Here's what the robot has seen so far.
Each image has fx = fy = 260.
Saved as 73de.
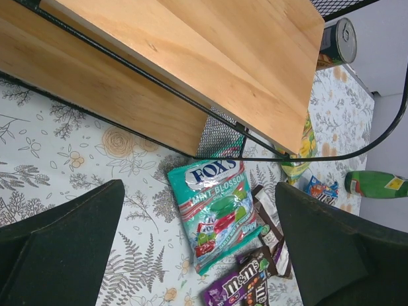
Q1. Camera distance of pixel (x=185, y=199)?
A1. 345 mm

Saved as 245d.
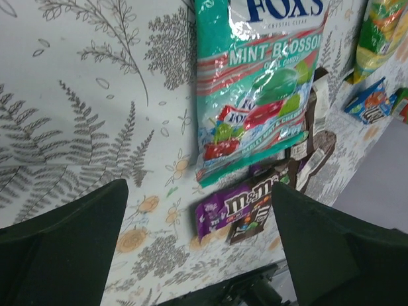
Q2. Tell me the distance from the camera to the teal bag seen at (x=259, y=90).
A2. 193 mm

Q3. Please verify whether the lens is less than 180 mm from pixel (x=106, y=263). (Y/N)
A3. Y

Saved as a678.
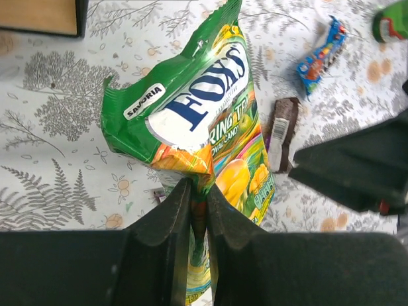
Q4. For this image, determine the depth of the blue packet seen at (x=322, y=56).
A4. 378 mm

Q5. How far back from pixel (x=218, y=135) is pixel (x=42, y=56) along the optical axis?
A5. 117 mm

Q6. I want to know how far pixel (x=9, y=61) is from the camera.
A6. 240 mm

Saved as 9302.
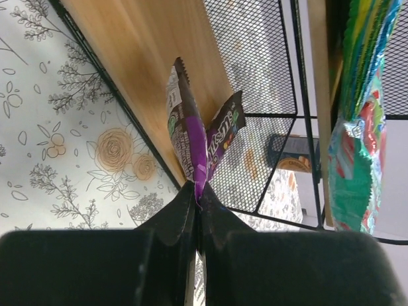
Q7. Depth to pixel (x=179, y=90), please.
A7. 147 mm

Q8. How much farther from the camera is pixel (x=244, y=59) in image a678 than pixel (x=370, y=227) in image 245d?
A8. 65 mm

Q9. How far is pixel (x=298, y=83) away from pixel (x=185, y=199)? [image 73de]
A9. 198 mm

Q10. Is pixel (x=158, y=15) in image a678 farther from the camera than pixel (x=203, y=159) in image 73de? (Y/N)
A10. N

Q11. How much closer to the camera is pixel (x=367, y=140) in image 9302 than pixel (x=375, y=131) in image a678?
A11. 67 mm

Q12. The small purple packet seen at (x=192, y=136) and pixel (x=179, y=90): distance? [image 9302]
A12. 33 mm

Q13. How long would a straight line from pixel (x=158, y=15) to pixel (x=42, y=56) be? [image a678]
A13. 133 mm

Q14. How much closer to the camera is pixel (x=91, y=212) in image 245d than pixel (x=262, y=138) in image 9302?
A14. 404 mm

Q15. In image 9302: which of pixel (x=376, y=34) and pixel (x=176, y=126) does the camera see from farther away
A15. pixel (x=176, y=126)

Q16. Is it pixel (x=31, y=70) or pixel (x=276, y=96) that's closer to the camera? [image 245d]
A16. pixel (x=31, y=70)

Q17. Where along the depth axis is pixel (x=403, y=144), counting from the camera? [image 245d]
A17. 637 mm

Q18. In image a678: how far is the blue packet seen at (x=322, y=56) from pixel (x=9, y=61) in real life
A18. 384 mm

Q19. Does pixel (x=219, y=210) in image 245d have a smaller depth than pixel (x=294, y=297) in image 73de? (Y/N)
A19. Y

